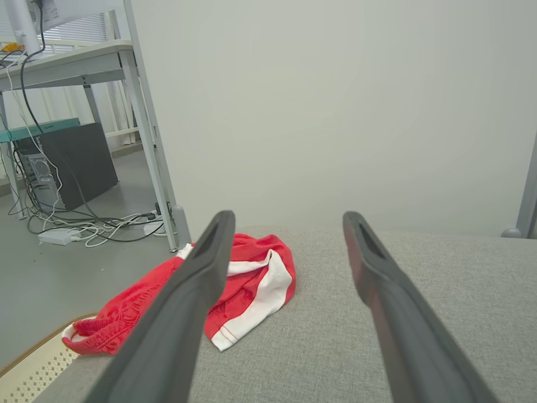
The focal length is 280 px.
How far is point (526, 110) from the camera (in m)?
0.549
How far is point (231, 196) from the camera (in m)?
0.851
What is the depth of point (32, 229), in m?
1.420
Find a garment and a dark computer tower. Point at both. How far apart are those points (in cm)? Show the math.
Garment: pixel (260, 284), depth: about 29.6 cm
Dark computer tower: pixel (74, 145), depth: about 159.2 cm
Gap across the image: about 131.6 cm
Depth gap = 159.2 - 29.6 = 129.6 cm
Total distance = sqrt(gap across the image^2 + depth gap^2) = sqrt(131.6^2 + 129.6^2) = 184.7 cm
